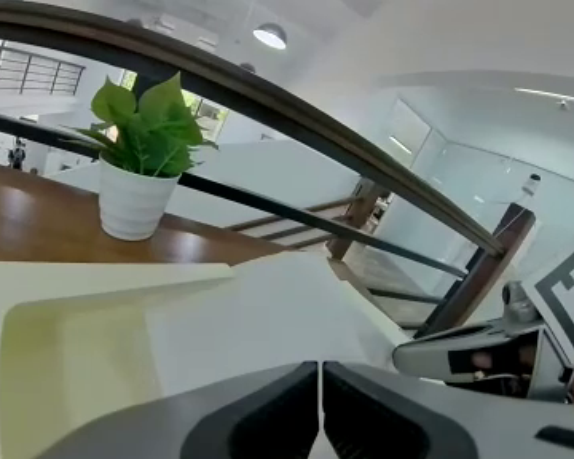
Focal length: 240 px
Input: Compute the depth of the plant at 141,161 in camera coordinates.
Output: The plant at 141,161 has a depth from the camera of 29 cm.
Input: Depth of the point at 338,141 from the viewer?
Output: Along the camera's viewing axis, the point at 338,141 is 51 cm out.
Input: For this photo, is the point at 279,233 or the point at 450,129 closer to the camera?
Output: Out of the point at 279,233 and the point at 450,129, closest to the camera is the point at 279,233.
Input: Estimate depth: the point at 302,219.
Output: The distance from the camera to the point at 302,219 is 60 cm.
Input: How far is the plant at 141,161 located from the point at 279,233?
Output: The real-world distance between the plant at 141,161 and the point at 279,233 is approximately 198 cm.
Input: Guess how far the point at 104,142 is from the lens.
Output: The point at 104,142 is at a depth of 25 cm.
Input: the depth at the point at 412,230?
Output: In this image, the depth of the point at 412,230 is roughly 332 cm.
